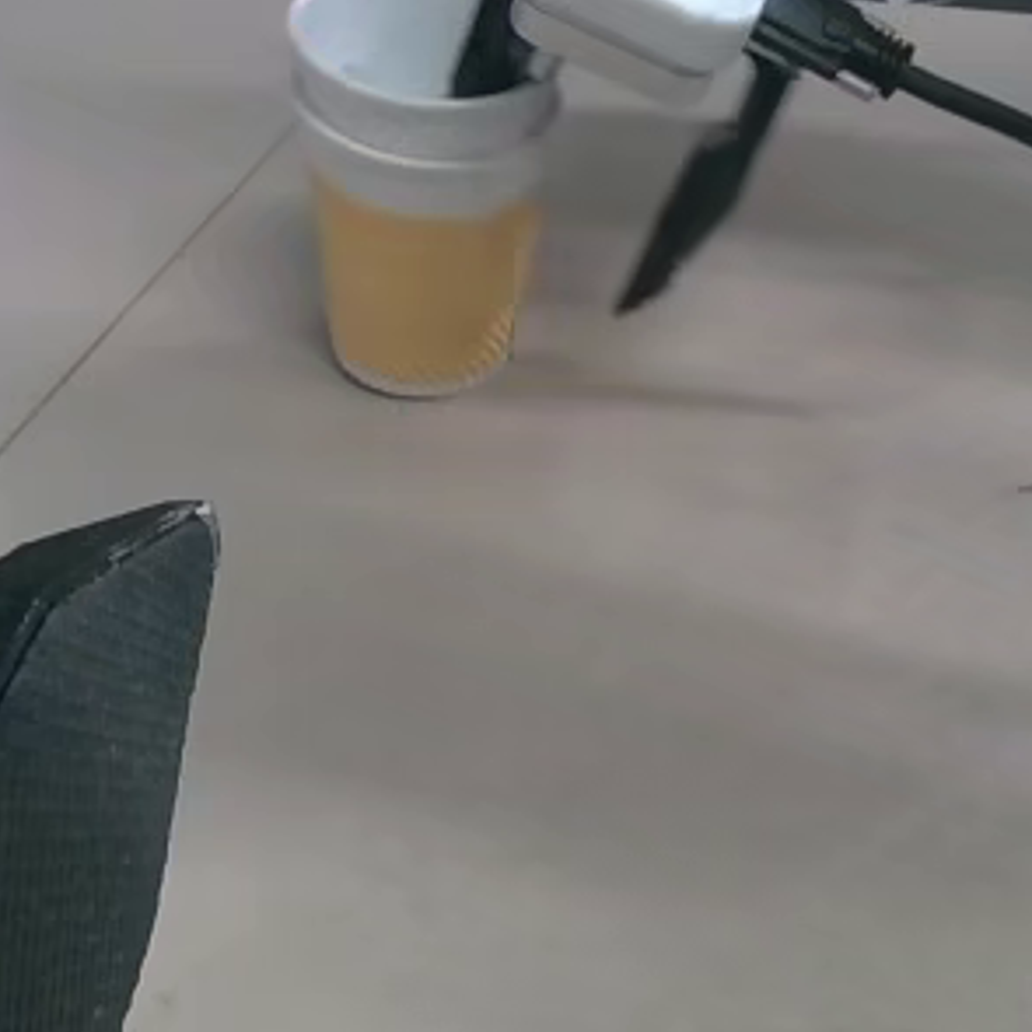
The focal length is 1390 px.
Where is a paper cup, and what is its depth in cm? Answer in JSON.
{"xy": [421, 176], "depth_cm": 32.8}
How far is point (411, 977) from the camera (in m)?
0.255
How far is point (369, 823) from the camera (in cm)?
28.1
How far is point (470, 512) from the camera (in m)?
0.351
